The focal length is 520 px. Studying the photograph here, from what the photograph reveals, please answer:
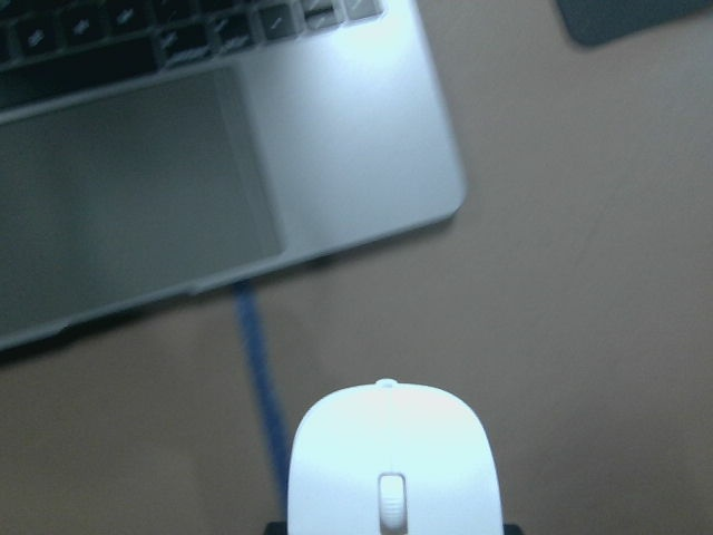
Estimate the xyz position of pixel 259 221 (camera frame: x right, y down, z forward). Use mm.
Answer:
(-43, -22, 230)

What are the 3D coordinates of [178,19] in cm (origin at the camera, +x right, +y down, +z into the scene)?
(-7.9, -11.2, 23.1)

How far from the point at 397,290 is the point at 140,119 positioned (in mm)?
136

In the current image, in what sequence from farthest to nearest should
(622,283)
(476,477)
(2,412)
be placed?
(622,283) → (2,412) → (476,477)

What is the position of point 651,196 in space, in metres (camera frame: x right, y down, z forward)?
(0.143, -0.036, 0.251)

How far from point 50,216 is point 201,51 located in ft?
0.32

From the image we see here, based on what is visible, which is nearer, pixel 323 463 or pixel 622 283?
pixel 323 463

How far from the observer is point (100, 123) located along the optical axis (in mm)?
225

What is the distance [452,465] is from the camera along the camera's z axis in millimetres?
126

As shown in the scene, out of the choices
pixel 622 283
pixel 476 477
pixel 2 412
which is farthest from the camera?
pixel 622 283

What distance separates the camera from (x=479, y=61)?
24.6cm

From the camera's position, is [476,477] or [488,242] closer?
[476,477]

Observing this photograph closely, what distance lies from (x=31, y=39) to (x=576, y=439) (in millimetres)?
302

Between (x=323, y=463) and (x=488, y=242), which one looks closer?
(x=323, y=463)

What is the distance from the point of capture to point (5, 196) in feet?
0.72

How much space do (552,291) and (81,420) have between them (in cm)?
21.7

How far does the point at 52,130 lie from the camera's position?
0.22 m

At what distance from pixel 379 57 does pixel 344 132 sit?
39 mm

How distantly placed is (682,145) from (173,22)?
0.813 feet

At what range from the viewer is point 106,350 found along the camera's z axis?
22.3cm

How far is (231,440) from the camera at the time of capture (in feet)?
0.74

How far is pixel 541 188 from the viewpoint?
0.25 metres

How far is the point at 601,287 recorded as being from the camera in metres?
0.24
